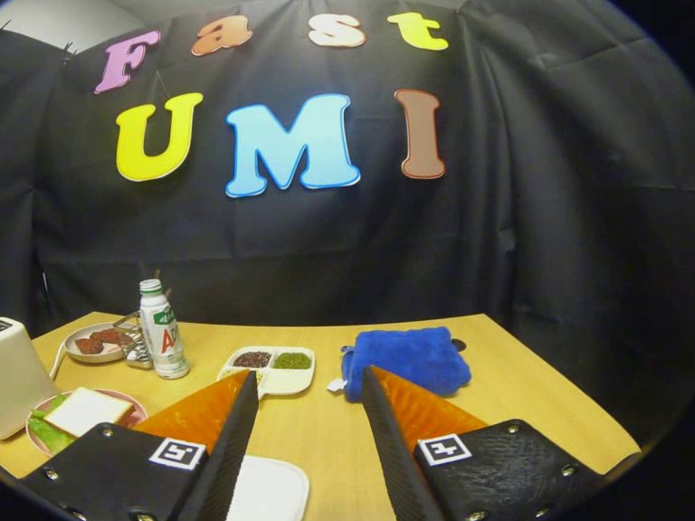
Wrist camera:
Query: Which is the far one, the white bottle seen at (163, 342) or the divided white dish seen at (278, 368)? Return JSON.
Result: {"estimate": "divided white dish"}
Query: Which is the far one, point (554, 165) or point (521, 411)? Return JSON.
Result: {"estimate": "point (554, 165)"}
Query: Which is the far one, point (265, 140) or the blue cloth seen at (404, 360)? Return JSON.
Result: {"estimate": "point (265, 140)"}
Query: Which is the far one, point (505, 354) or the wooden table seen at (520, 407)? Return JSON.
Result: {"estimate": "point (505, 354)"}
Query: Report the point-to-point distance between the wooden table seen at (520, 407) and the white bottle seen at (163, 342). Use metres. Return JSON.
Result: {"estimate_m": 0.578}
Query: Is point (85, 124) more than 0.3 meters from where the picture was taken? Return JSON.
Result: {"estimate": true}
